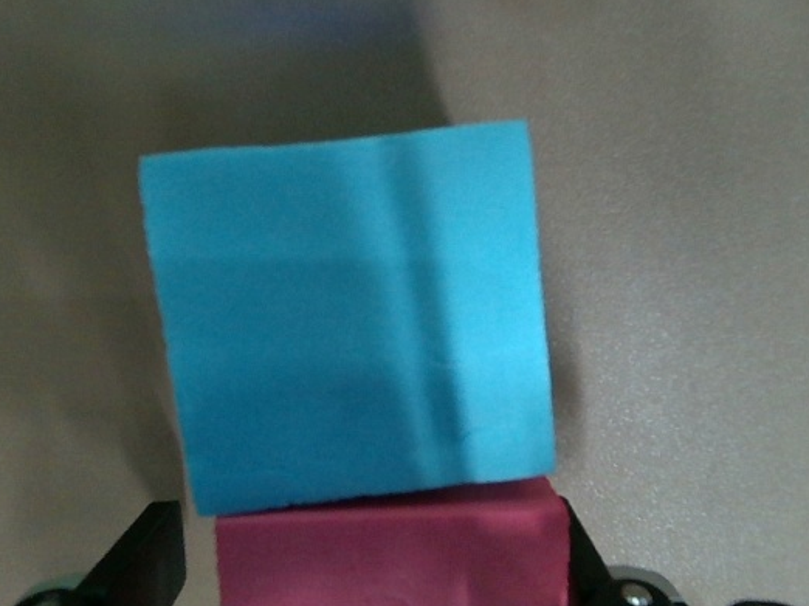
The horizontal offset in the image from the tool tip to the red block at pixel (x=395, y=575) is nine millimetres right.
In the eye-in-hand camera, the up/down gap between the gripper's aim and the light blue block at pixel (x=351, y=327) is sixty-two millimetres up.
